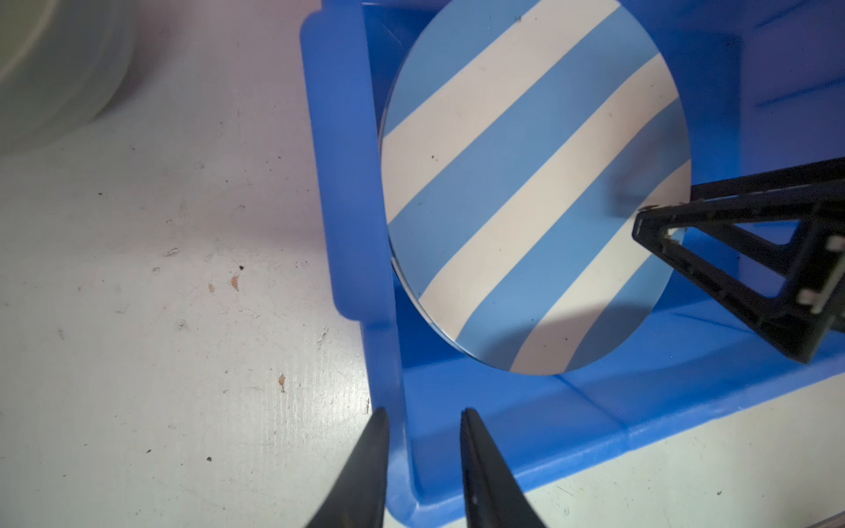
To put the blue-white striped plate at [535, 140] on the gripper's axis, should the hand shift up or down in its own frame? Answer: up
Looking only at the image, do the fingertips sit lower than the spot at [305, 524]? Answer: no
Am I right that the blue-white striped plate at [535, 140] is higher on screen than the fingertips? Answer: yes
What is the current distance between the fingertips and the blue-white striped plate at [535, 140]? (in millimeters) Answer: 147 millimeters
